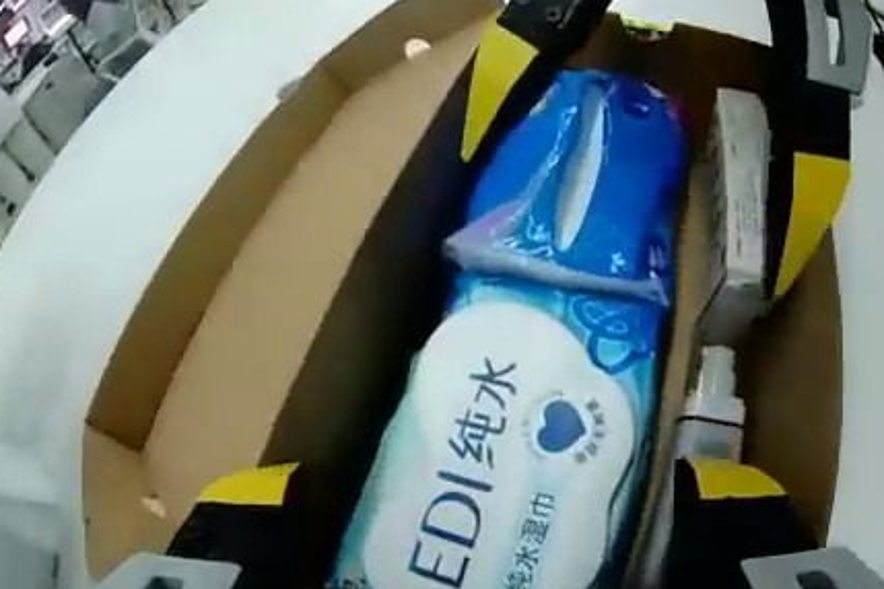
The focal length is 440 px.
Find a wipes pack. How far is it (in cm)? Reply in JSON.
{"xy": [485, 536], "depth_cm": 11.2}
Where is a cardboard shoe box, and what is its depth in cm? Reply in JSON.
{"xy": [273, 334], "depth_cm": 14.0}
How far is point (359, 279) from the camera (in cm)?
13.8
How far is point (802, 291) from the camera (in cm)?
12.7
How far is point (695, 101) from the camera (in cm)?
21.0
